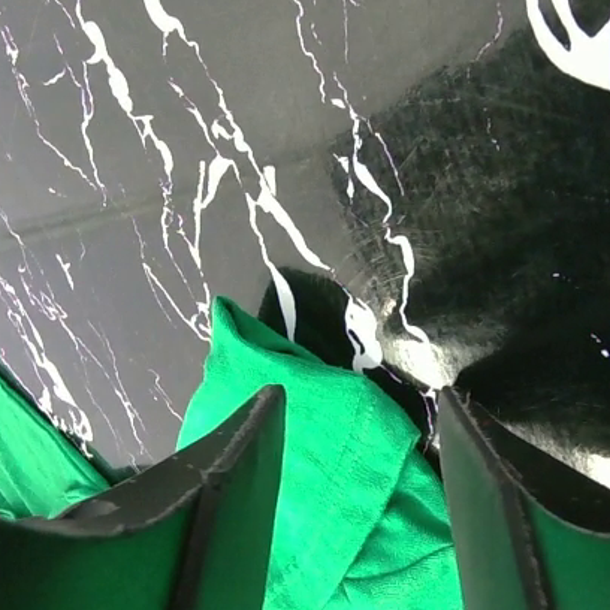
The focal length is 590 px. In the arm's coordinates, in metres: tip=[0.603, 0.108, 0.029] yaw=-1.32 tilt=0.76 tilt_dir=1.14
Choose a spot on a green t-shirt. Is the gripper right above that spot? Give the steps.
Green t-shirt: at (331, 482)
Spot straight below the gripper: (378, 385)
Offset right in the picture ≈ -0.014 m
Offset up in the picture ≈ -0.036 m
Picture right, in the arm's axes = (cos(yaw), sin(yaw)) = (cos(-1.32), sin(-1.32)) = (0.248, -0.969)
Picture up, in the arm's axes = (-sin(yaw), cos(yaw)) = (0.969, 0.248)
Move = offset right × picture right + offset up × picture up = -0.014 × (0.248, -0.969) + (-0.036) × (0.969, 0.248) = (-0.038, 0.005) m
New position = tip + move = (0.603, 0.108) + (-0.038, 0.005) = (0.565, 0.113) m
Distance to move = √((-0.038)² + 0.005²) = 0.038 m
Lined up (within 0.02 m)? 0.038 ≥ 0.02, so no
